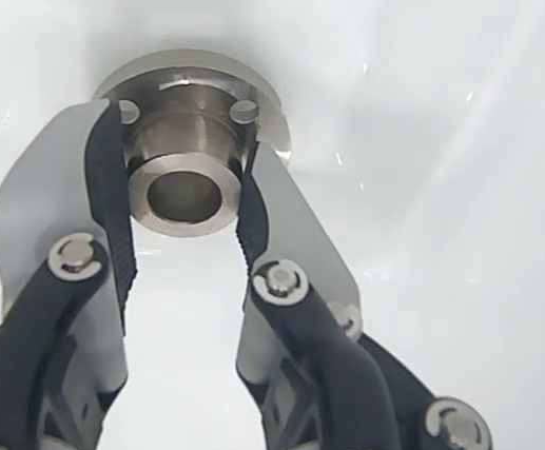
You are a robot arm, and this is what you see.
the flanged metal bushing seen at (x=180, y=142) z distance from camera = 11.9cm
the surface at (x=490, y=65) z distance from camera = 13.8cm
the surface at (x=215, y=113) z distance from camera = 12.4cm
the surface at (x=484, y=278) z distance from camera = 20.7cm
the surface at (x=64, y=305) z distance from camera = 8.1cm
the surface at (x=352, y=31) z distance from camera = 12.6cm
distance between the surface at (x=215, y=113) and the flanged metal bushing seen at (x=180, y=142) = 1.3cm
